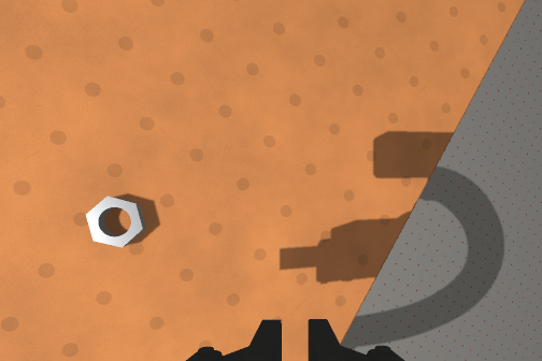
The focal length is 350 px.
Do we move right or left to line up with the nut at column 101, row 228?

left

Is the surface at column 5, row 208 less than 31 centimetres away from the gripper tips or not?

yes

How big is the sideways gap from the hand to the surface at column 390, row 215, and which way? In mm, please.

71 millimetres to the right

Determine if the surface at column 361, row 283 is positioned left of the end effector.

no

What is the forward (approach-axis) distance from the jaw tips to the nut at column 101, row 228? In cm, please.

around 6.4 centimetres

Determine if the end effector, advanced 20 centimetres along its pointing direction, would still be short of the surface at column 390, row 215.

no

